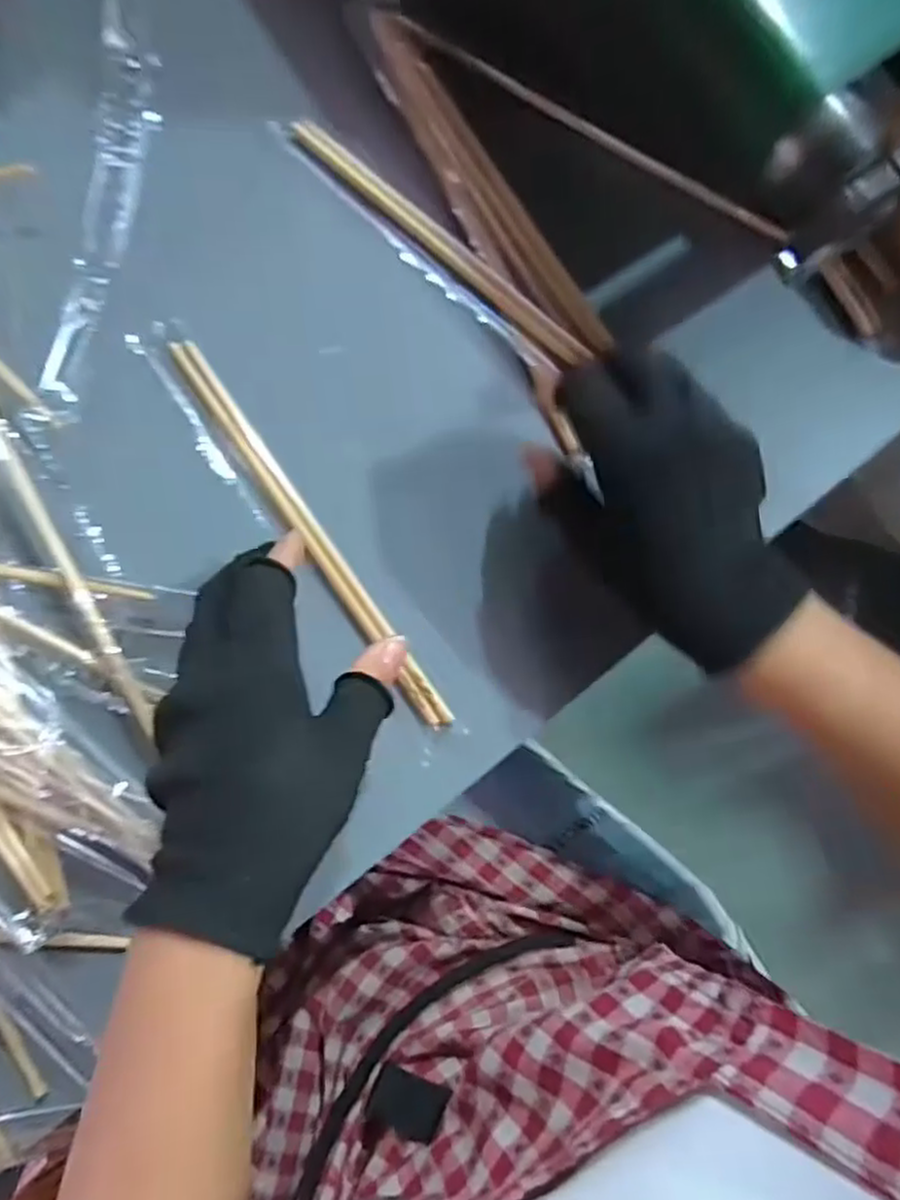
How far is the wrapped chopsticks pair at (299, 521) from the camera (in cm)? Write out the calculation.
Edges: (171, 340), (444, 730)
True size ≈ 24.7 cm
Size in pixels = √((444 - 171)² + (730 - 340)²) = 476 px
Focal length ≈ 710 px
Distance = focal length · true size / size in pixels = 710 · 24.7 / 476 = 36.8 cm
